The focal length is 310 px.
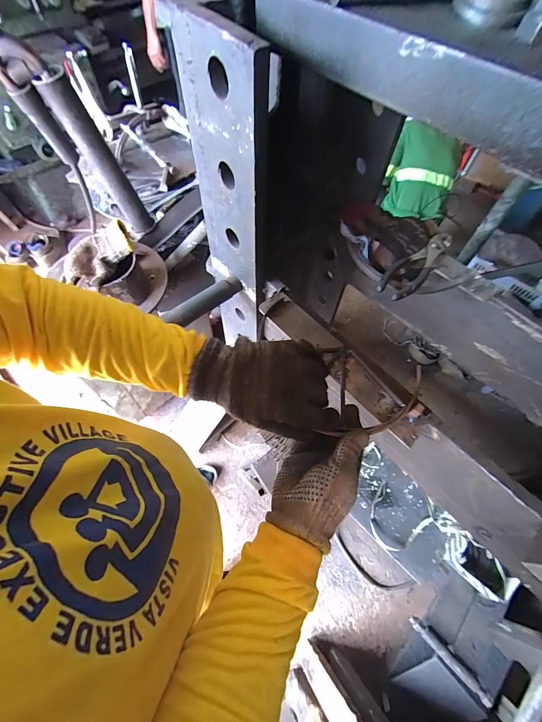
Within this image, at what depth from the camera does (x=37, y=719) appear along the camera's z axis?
0.135 meters

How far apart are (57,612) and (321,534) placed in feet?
0.690

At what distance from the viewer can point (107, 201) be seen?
2.556 ft

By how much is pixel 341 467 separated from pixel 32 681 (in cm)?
25.6

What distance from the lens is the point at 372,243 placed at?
0.503m

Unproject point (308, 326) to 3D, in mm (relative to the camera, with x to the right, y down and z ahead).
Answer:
(56, -52, 444)

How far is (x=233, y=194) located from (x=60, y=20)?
67.56 inches

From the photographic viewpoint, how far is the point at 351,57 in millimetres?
267

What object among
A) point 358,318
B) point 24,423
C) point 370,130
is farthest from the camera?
point 358,318

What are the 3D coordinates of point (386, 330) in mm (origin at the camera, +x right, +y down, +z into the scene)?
(612, -166, 1606)

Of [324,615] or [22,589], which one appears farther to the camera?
[324,615]

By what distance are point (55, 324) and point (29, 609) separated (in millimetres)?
227

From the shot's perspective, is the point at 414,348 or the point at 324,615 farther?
the point at 414,348

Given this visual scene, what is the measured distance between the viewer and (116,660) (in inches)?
7.22

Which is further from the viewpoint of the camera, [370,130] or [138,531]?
[370,130]

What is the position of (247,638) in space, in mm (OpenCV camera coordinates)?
(-19, 227, 256)

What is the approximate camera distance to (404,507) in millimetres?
856

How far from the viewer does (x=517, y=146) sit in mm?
220

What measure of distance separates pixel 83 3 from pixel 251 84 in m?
2.350

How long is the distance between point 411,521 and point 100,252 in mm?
977

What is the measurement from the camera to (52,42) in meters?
1.336

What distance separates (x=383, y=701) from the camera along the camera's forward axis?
0.923 m

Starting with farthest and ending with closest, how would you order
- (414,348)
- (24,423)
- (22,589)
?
1. (414,348)
2. (24,423)
3. (22,589)
